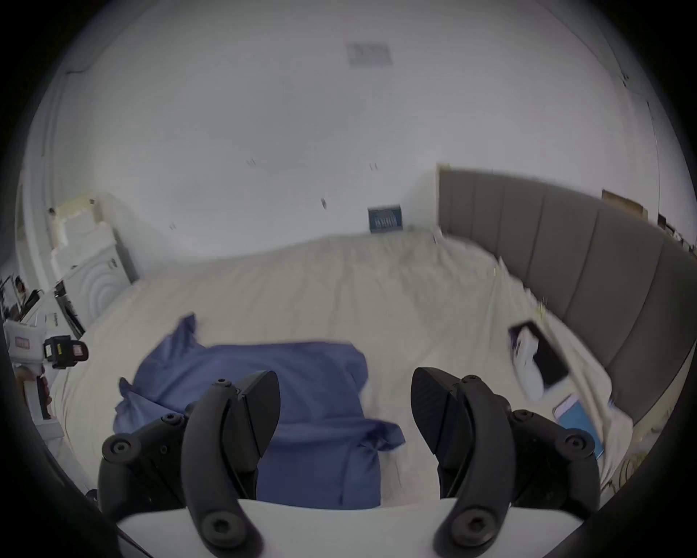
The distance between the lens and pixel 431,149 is 879 mm.
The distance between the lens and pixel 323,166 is 910 mm.
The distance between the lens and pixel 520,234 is 422 mm.
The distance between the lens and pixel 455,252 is 658 mm.
